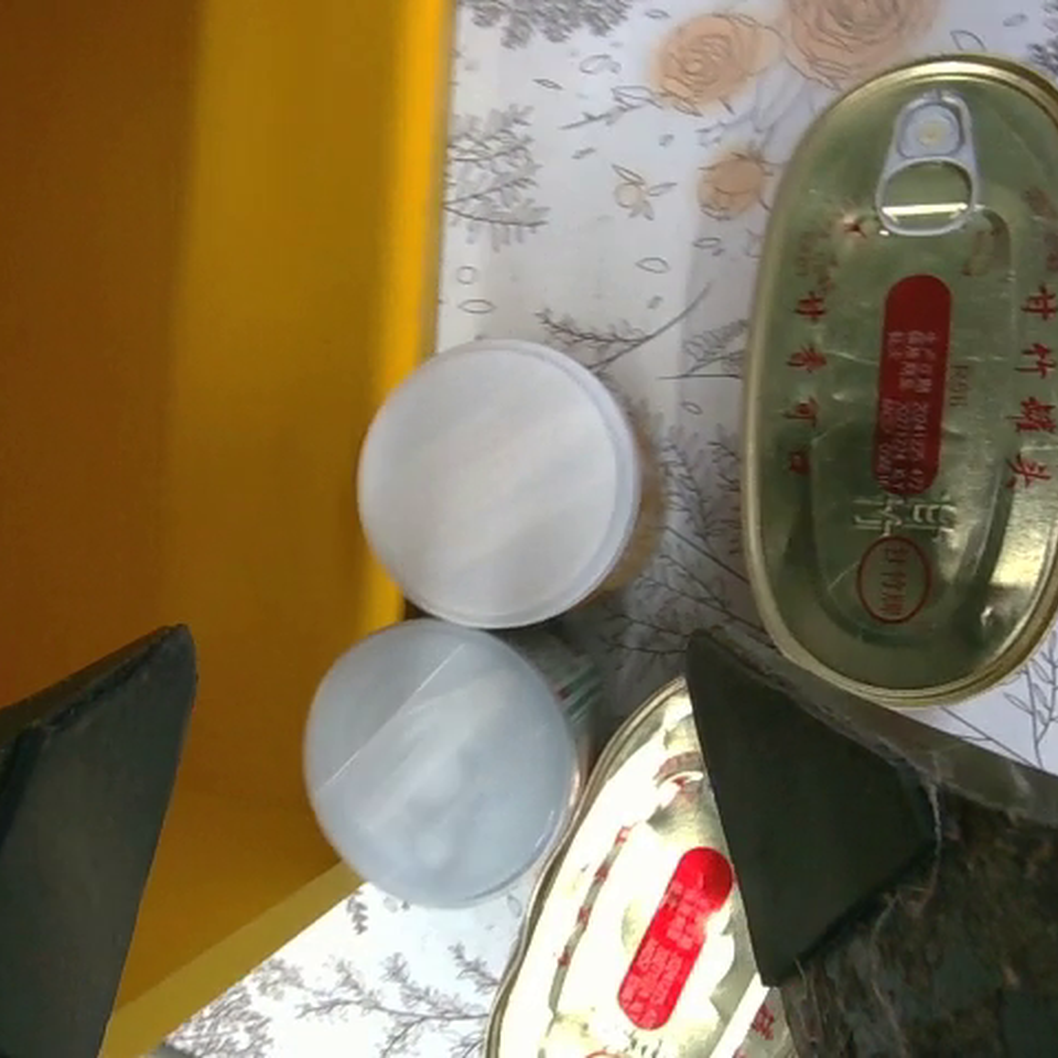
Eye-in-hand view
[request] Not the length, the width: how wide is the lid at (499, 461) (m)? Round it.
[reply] Approximately 0.06 metres
